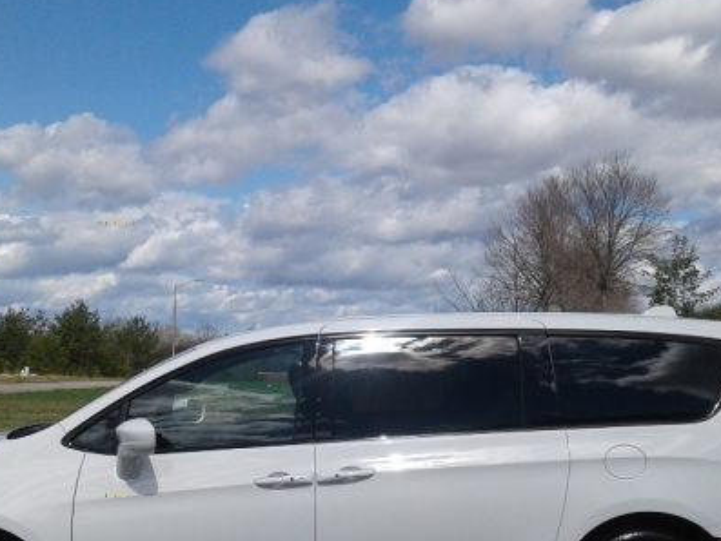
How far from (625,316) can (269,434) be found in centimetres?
191

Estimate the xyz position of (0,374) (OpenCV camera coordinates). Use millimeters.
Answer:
(-23001, 6685, 71025)

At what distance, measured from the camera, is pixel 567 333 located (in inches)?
217

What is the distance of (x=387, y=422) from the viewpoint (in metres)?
5.20

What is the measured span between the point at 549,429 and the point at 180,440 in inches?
67.3

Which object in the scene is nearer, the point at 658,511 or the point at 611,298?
the point at 658,511

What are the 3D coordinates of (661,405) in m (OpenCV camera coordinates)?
(1.43, 0.64, 5.36)

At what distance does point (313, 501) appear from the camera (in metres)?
4.98

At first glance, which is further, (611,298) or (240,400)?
(611,298)

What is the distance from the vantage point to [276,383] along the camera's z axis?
5327 millimetres

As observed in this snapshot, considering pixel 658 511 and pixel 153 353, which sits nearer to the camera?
pixel 658 511

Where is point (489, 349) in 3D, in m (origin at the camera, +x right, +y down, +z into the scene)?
(0.62, 0.38, 5.43)

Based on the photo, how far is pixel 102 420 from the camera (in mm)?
5195

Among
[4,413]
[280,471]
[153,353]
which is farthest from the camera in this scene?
[153,353]

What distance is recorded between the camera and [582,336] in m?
5.51

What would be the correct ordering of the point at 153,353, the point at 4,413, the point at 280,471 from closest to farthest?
the point at 280,471, the point at 4,413, the point at 153,353

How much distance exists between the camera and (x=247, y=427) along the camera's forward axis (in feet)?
17.0

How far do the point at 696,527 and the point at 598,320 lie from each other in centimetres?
111

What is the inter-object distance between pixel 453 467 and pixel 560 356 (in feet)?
2.67

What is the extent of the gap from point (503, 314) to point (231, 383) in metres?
1.42

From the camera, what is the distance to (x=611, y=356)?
5461 mm

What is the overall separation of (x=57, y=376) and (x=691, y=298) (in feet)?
176

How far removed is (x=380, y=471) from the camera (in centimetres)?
503
